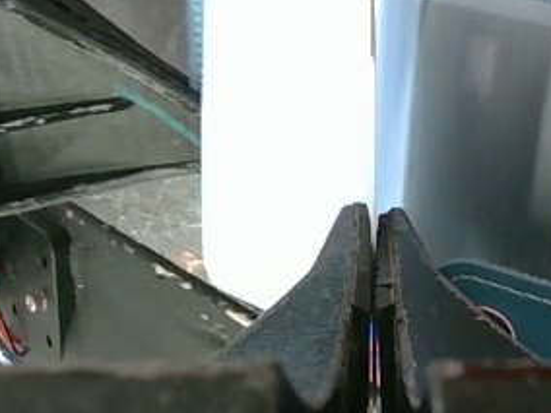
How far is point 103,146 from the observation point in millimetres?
227

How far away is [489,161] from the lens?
15.5 cm

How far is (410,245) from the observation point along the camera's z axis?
0.395ft

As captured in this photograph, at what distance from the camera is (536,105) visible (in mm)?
142

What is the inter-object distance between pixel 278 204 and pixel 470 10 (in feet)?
0.25

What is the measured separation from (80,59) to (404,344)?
158 mm

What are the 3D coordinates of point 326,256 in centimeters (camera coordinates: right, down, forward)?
(0.8, 0.8, 11.8)

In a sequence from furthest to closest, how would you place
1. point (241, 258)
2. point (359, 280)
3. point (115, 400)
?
point (241, 258)
point (359, 280)
point (115, 400)

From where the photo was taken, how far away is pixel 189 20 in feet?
0.77

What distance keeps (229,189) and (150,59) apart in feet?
0.15

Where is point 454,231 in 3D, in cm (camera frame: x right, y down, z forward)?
(4.0, 0.6, 16.6)

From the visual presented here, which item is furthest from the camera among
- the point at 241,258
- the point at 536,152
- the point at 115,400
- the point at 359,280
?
the point at 241,258

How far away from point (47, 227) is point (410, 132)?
0.23 meters

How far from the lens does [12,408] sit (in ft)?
0.12

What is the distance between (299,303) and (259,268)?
0.386ft

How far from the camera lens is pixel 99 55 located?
214 mm

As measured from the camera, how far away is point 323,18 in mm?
176

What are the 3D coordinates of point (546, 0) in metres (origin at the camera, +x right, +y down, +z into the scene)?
(0.051, -0.039, 0.135)

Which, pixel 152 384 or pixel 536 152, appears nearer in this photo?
pixel 152 384

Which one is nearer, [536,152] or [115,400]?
[115,400]

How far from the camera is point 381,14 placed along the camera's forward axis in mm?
163

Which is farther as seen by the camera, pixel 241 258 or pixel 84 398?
pixel 241 258

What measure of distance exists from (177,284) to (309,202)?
0.11 m
